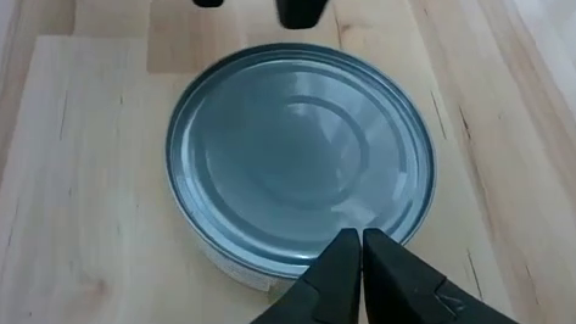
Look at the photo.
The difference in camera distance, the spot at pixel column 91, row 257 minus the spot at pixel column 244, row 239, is 1 inch.
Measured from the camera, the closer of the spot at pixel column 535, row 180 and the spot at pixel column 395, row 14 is the spot at pixel column 535, row 180.
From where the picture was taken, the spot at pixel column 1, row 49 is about 7 inches away.
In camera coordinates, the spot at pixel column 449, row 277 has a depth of 5 inches.
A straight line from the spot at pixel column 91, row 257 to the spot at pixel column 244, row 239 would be 2 inches long.
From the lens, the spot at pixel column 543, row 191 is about 6 inches away.
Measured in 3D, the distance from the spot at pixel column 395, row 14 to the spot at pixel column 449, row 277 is 5 inches.
